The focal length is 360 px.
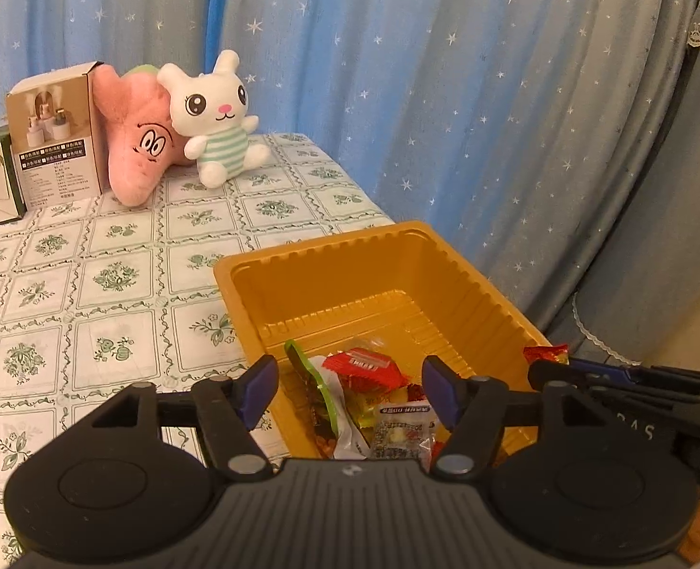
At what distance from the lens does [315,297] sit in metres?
0.327

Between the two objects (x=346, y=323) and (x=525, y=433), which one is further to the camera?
(x=346, y=323)

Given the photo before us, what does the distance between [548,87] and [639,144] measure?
36.7 centimetres

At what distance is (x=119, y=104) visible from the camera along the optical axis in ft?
1.203

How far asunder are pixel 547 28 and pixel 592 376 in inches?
34.76

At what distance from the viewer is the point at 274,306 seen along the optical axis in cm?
30.8

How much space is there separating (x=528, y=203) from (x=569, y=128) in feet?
0.879

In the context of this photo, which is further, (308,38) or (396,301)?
(308,38)

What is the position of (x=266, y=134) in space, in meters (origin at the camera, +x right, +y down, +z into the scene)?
(-0.166, -0.298, 0.653)

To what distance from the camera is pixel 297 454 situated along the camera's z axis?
0.173 m

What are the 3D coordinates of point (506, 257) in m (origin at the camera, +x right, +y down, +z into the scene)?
(0.513, -0.088, 1.091)

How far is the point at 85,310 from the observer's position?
27.5 cm

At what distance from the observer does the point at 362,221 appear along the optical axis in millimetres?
456

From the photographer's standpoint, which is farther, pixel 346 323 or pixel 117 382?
pixel 346 323

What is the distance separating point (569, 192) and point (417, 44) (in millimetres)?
616

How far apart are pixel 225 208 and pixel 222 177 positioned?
4.9cm

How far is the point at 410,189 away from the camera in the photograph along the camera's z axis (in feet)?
2.842

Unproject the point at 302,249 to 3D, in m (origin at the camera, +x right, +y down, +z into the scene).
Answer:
(-0.040, -0.029, 0.300)

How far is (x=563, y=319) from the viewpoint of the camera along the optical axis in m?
1.120

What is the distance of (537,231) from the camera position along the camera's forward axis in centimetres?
99.6

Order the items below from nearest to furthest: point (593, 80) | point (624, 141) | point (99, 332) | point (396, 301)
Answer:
point (99, 332), point (396, 301), point (593, 80), point (624, 141)

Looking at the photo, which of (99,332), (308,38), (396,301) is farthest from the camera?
(308,38)

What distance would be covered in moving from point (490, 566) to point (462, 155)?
36.37 inches
